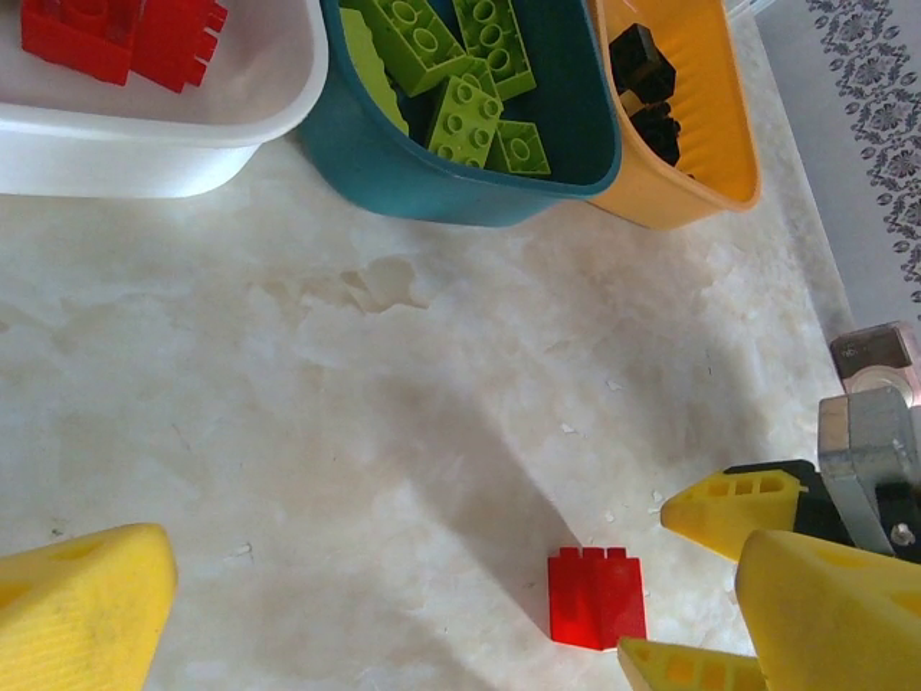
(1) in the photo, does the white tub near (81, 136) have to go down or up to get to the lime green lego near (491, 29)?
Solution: Up.
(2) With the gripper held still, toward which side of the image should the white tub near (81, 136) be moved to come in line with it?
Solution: Right.
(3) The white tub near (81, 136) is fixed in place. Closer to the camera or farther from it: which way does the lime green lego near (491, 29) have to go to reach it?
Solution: Closer.
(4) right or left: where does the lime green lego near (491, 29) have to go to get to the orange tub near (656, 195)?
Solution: Right.
